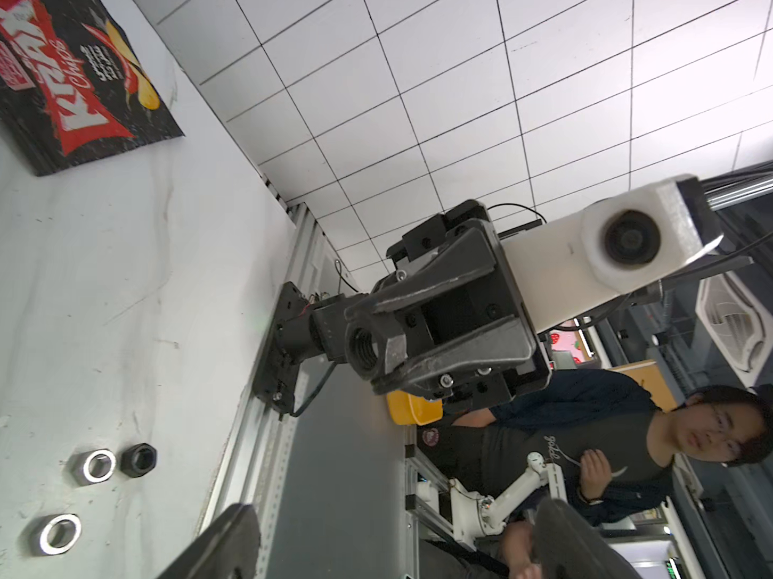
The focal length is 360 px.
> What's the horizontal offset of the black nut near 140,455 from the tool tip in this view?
0.218m left
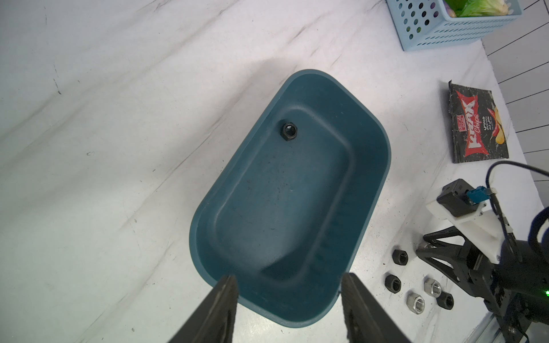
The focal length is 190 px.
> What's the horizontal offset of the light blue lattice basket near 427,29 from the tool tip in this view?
0.251m right
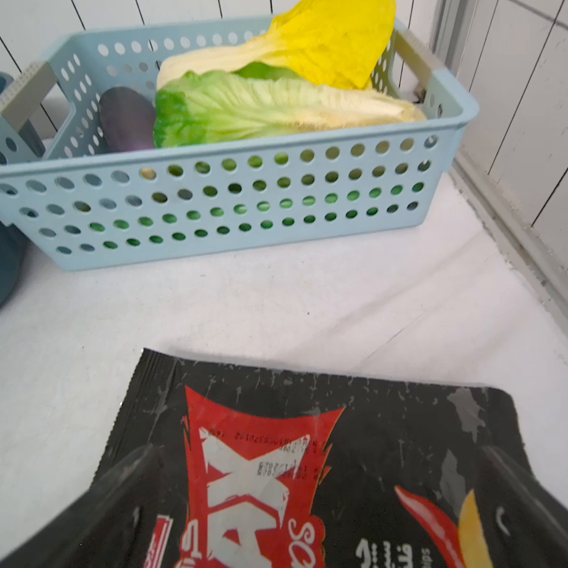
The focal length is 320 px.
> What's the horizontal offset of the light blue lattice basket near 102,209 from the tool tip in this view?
0.132m left
